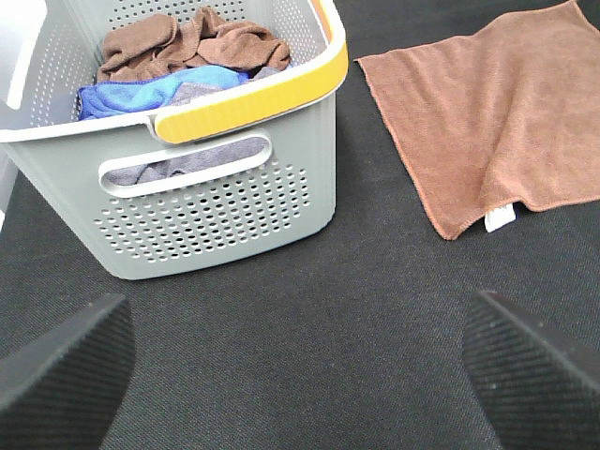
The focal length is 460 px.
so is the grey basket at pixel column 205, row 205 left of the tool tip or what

yep

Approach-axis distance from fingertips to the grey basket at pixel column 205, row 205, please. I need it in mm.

The grey basket at pixel column 205, row 205 is 241mm ahead.

